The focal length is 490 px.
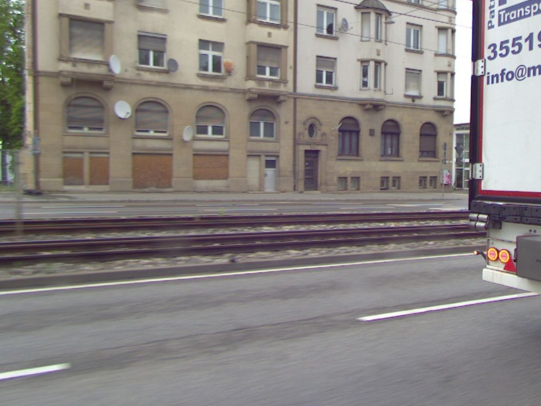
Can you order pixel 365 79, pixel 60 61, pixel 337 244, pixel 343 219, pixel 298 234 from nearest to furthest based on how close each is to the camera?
pixel 337 244 → pixel 298 234 → pixel 343 219 → pixel 60 61 → pixel 365 79

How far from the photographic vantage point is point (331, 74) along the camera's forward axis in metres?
32.4

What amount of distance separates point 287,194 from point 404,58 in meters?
23.4

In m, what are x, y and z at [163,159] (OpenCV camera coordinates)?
(-5.90, -2.37, 28.12)

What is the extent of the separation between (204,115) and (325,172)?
8812mm

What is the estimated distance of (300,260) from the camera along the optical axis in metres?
8.51

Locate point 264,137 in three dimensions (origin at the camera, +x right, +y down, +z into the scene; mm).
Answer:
(-309, -3860, 30424)

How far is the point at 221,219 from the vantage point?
13.1 meters

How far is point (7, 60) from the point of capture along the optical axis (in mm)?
38340

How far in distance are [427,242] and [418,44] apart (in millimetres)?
6186

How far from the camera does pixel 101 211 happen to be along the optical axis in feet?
52.5

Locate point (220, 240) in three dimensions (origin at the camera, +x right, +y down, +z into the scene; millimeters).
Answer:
(-911, 672, 9358)

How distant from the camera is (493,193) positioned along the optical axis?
12.7ft

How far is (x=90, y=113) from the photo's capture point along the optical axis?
86.3 ft

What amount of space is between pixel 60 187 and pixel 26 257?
62.1ft

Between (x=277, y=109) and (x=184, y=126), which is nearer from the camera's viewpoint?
(x=184, y=126)

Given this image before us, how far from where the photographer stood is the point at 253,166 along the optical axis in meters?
30.5

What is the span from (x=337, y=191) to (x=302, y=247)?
71.8 ft

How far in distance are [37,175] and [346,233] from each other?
746 inches

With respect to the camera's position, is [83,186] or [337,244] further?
[83,186]

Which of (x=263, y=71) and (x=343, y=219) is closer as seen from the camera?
(x=343, y=219)

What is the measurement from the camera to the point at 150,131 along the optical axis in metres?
27.5

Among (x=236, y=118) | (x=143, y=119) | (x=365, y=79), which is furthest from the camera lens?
(x=365, y=79)
